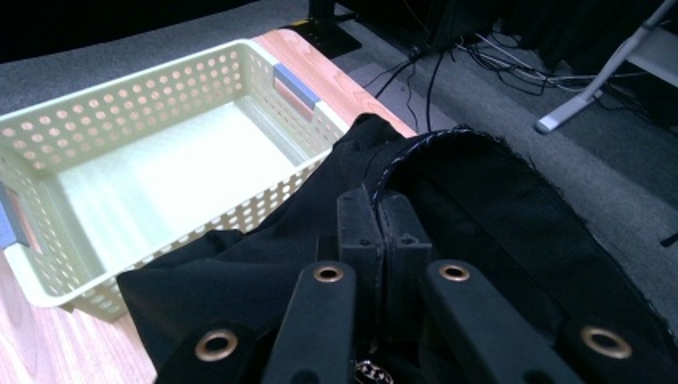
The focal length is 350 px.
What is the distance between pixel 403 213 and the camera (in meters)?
0.092

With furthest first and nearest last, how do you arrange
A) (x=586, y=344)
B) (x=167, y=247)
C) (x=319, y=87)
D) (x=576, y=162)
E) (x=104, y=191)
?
1. (x=576, y=162)
2. (x=319, y=87)
3. (x=104, y=191)
4. (x=167, y=247)
5. (x=586, y=344)

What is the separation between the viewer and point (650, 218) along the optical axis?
1330mm

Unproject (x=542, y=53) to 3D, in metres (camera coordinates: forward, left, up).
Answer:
(1.876, -1.111, 0.752)

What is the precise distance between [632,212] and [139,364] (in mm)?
1675

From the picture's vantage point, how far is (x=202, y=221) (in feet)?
0.927

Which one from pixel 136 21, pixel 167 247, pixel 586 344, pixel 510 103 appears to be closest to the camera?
pixel 586 344

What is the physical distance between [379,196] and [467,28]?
1.933 m

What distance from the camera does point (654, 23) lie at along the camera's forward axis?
137.5 cm

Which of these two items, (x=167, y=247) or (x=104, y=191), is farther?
(x=104, y=191)

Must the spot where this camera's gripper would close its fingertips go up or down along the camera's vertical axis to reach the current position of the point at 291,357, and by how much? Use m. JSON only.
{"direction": "down", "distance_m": 0.018}

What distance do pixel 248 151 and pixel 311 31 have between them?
145.2 centimetres

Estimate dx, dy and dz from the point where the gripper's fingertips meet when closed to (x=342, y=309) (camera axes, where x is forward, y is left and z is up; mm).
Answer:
(-52, 8, -14)

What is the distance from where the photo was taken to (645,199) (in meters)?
1.381

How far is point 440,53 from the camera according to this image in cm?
180.0

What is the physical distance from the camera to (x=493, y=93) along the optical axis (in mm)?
1662

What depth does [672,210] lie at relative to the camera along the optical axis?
136.4 cm

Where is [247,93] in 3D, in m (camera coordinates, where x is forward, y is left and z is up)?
(0.483, 0.127, 0.137)

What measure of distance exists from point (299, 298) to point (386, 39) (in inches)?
77.37

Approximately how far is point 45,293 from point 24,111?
19.5 centimetres

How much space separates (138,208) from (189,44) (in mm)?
1456

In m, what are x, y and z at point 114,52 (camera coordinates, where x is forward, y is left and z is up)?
(1.475, 0.958, 0.598)

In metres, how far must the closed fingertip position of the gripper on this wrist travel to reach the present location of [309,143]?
0.321

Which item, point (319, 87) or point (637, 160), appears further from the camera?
point (637, 160)

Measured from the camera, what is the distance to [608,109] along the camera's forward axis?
169.5cm

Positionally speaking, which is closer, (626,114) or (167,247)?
(167,247)

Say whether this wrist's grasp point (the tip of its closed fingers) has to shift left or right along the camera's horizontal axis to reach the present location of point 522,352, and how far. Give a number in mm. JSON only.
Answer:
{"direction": "right", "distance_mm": 18}
